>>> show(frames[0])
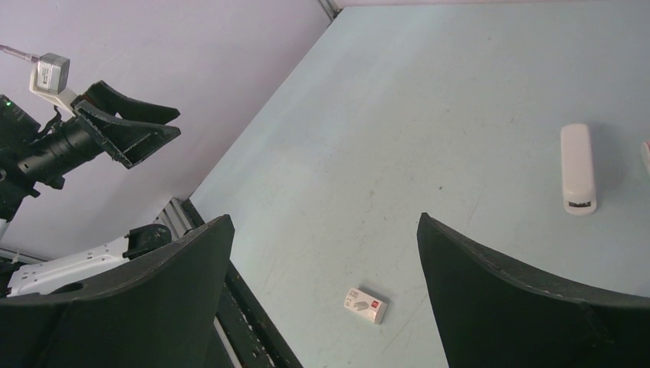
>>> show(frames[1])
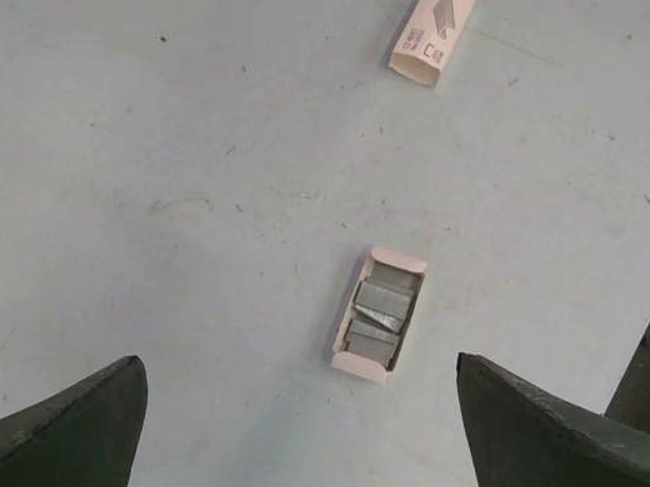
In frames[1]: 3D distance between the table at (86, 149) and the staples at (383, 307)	21.5 centimeters.
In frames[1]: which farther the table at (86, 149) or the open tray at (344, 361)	The table.
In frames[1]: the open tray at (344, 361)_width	3.4 centimeters.
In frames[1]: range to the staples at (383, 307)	27.8 centimeters.
